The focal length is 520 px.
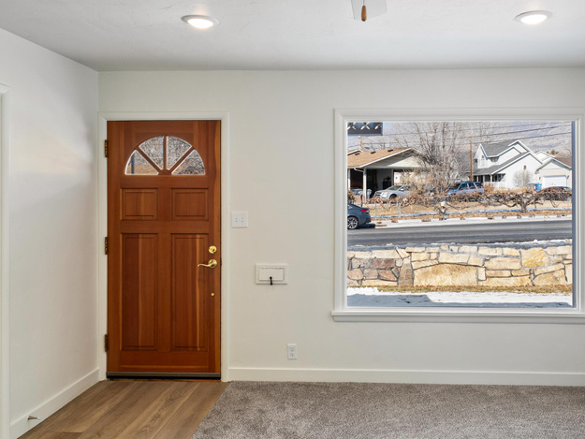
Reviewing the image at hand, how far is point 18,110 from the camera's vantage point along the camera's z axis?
3.25 m

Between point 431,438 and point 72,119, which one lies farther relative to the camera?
point 72,119

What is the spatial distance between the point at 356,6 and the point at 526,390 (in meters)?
3.06

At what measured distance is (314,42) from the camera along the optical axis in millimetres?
3126

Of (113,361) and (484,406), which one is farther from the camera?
(113,361)

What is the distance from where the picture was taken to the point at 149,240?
4168 mm

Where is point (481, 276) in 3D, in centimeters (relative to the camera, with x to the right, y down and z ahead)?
(145, 44, 387)

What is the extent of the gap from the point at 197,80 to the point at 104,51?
718 millimetres

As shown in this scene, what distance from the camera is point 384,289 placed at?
400 centimetres

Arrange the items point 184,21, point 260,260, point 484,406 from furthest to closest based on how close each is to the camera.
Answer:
1. point 260,260
2. point 484,406
3. point 184,21

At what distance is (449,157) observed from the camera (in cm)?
384

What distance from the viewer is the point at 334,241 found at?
12.9ft

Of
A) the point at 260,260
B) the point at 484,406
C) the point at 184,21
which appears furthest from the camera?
the point at 260,260

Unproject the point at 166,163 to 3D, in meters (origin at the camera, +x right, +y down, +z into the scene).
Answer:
(-0.96, -0.44, 4.13)

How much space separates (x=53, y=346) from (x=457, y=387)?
280 centimetres

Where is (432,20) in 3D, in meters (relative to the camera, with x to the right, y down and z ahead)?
(0.74, -1.06, 2.63)

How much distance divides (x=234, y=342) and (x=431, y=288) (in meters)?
1.57

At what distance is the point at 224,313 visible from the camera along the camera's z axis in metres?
4.07

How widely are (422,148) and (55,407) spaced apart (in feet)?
10.1

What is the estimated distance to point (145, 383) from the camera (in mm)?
4131

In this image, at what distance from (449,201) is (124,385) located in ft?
9.19

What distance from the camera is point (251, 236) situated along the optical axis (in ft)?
13.2
